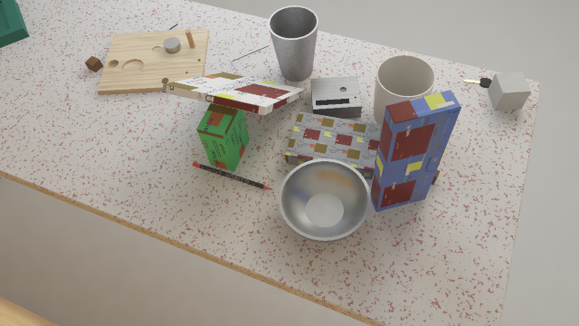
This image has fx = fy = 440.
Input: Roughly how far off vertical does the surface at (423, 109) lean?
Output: 90 deg
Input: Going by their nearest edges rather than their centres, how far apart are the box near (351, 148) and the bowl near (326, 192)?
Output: 0.5 cm
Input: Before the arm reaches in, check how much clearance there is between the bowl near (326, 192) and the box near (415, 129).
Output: 0.7 cm
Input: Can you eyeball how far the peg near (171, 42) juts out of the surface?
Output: 1.5 cm
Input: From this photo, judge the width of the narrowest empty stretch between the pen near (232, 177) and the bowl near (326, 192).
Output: 3.3 cm
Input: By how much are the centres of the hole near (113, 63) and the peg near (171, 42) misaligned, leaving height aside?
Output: 12.0 cm
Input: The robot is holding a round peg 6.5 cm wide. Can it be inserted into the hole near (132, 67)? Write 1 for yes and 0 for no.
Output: 0
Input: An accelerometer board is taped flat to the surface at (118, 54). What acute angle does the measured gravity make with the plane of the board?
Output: 90 deg
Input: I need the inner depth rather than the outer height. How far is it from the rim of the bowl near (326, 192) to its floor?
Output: 4.0 cm
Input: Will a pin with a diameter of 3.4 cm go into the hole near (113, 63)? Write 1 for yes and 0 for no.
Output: 0
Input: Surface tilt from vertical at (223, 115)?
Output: 90 deg
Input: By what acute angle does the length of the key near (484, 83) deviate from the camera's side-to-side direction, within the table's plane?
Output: 12 deg
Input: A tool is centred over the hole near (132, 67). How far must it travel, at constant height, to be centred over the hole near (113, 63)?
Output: 4.3 cm
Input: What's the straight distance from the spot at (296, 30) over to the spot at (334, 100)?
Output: 15.4 cm
